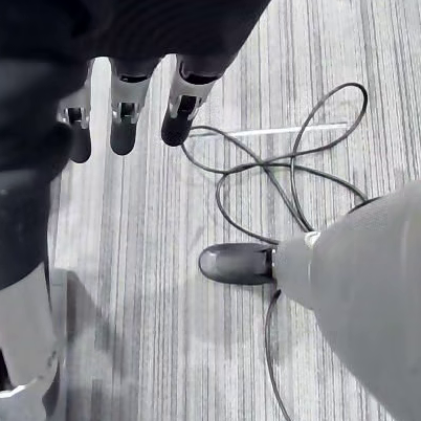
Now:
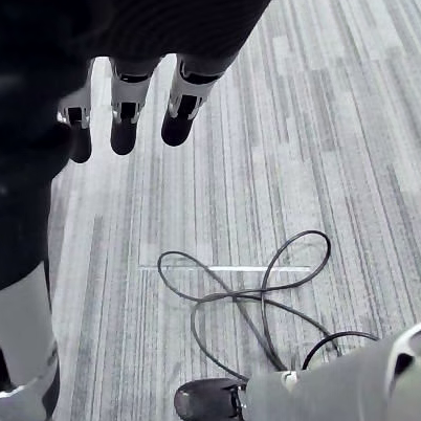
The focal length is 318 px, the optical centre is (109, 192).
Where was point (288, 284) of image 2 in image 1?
[321, 146]
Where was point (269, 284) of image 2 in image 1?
[301, 147]
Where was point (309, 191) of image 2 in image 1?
[354, 38]
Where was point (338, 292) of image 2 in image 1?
[374, 147]
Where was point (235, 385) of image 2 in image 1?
[259, 242]
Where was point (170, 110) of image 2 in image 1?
on the gripper
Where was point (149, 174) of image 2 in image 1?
hidden
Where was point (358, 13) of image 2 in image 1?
out of view
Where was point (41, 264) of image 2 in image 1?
on the gripper
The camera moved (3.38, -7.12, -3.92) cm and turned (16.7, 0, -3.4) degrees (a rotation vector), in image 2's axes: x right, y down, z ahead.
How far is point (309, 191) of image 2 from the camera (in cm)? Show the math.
In image 1: (354, 38)
Lens distortion: small
Without the rotation = (354, 38) rotated by (-16.7, 0, 3.4) degrees = (339, 154)
Disparity in y = 154 - 191 = -37 px
Pixels from centre = 154 - 192 = -38 px
Depth = (focal length × move down - pixels from centre × move ahead) / disparity = (318 × (-7.12) - (-38) × (-3.92)) / (-37) = (-2264.16 - 148.96) / (-37) = -2413.12 / (-37) = 65.2 cm
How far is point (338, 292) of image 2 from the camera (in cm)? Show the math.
In image 1: (374, 147)
Lens distortion: small
Without the rotation = (374, 147) rotated by (-16.7, 0, 3.4) degrees = (376, 256)
Disparity in x = 376 - 338 = 38 px
Pixels from centre = 376 - 109 = 267 px
Depth = (focal length × move right - pixels from centre × move ahead) / disparity = (318 × 3.38 - 267 × (-3.92)) / 38 = (1074.84 - (-1046.64)) / 38 = 2121.48 / 38 = 55.8 cm
